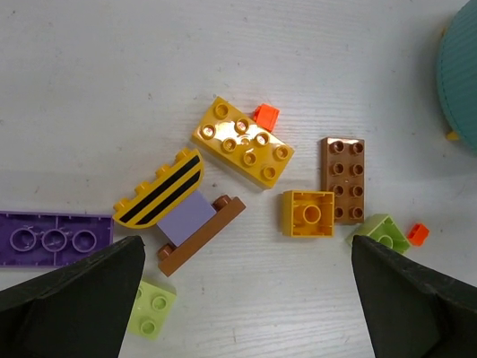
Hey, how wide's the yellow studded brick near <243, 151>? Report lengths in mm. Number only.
33
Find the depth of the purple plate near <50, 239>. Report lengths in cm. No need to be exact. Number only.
20
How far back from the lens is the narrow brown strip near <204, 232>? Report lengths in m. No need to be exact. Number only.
0.21
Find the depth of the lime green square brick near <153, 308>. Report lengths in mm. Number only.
212
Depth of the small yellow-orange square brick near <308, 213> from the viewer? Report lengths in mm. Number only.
248
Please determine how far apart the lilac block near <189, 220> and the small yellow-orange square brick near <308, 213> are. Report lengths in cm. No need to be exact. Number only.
9
